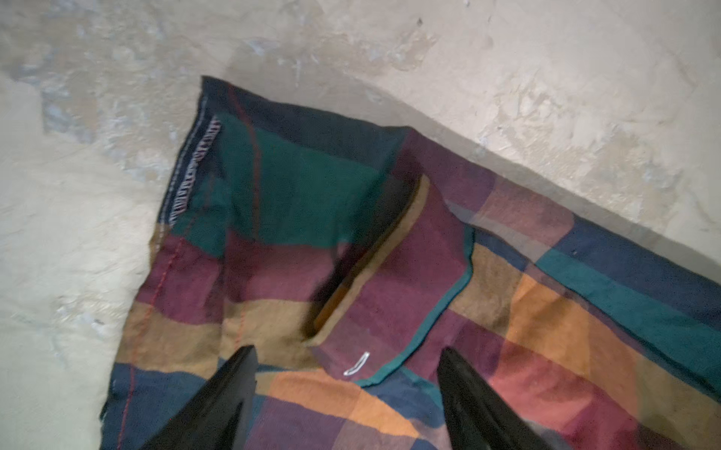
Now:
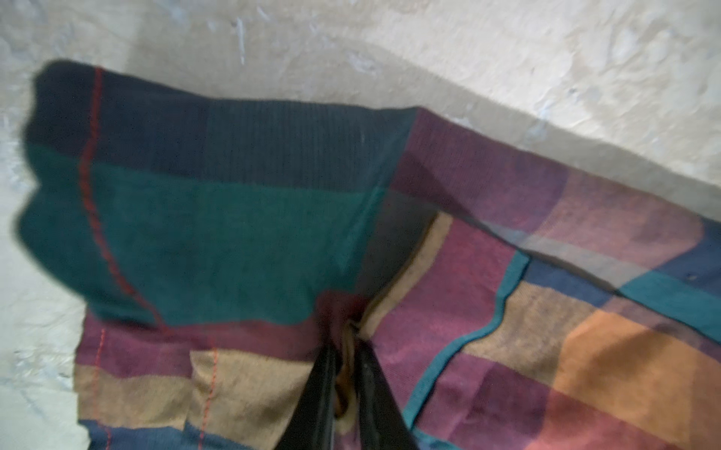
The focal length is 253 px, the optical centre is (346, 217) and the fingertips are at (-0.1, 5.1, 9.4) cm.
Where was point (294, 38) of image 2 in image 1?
[332, 76]
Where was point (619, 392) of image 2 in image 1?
[548, 339]
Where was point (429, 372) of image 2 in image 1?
[423, 326]
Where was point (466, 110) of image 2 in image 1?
[436, 133]
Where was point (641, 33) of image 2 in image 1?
[535, 99]
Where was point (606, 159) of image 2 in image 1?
[521, 173]
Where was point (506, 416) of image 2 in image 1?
[473, 360]
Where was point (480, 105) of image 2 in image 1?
[444, 131]
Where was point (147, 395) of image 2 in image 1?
[184, 337]
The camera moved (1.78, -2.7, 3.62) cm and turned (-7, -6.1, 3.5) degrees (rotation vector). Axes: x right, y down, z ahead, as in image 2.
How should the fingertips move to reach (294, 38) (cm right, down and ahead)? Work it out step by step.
In image 1: (332, 76)
Lens distortion: small
With the camera's turn undone = (332, 76) rotated by (7, 6.1, -3.5) degrees = (349, 33)
Shift in x = 349 - 294 = 55 px
Pixels from centre = 349 - 346 = 3 px
Depth = (focal length * move right - pixels from centre * move ahead) / shift = (253 * 1.78 - 3 * 3.62) / 55 = (450.34 - 10.86) / 55 = 439.48 / 55 = 8.0 cm
Right of the camera: about -1.6 cm
Down from the camera: about -5.3 cm
From the fingertips = (right, down, depth) - fingertips = (-1.6, -5.3, 8.0) - (-0.1, 5.1, 9.4) = (-1.5, -10.4, -1.4) cm
Between the fingers? no
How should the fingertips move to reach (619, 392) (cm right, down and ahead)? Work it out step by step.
In image 1: (548, 339)
Lens distortion: small
With the camera's turn undone = (548, 339) rotated by (7, 6.1, -3.5) degrees = (591, 299)
Shift in y = 299 - 392 = -93 px
Pixels from centre = 299 - 217 = 82 px
Depth = (focal length * move down - pixels from centre * move ahead) / shift = (253 * (-2.7) - 82 * 3.62) / (-93) = (-683.1 - 296.84) / (-93) = -979.94 / (-93) = 10.5 cm
Right of the camera: about 11.4 cm
Down from the camera: about 6.8 cm
From the fingertips = (right, down, depth) - fingertips = (11.4, 6.8, 10.5) - (-0.1, 5.1, 9.4) = (11.5, 1.7, 1.1) cm
Between the fingers? no
